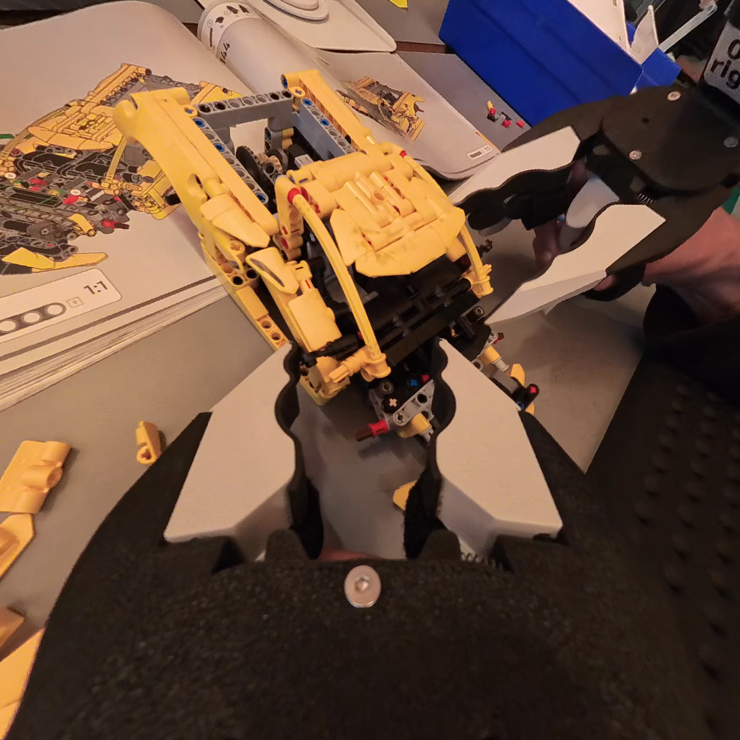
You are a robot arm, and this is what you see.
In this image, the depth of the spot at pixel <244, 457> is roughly 76 millimetres.
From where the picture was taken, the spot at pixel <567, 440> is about 215 millimetres away.
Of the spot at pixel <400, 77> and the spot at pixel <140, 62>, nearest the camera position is the spot at pixel <140, 62>.
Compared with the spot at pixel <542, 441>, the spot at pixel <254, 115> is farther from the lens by 85 millimetres.
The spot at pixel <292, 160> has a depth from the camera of 178 millimetres.
